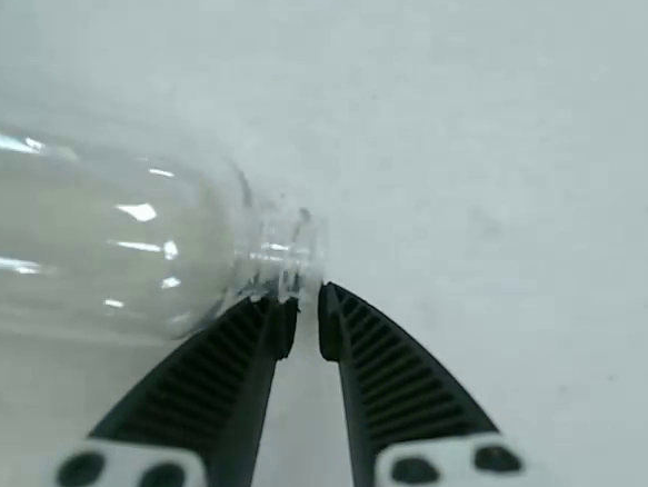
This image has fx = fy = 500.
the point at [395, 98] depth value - 136 mm
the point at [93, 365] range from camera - 136 mm
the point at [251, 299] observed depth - 123 mm
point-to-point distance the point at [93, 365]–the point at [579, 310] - 146 mm
